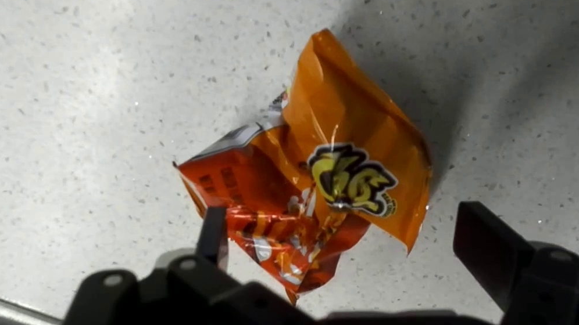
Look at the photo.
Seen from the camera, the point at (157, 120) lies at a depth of 0.21 m.
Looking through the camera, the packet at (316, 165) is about 0.17 m away.
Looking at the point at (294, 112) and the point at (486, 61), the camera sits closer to the point at (294, 112).
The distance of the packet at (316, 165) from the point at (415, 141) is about 0.04 m.
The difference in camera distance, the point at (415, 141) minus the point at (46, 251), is -0.07 m.
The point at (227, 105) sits 0.21 m from the camera.
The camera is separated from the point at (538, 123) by 0.22 m.
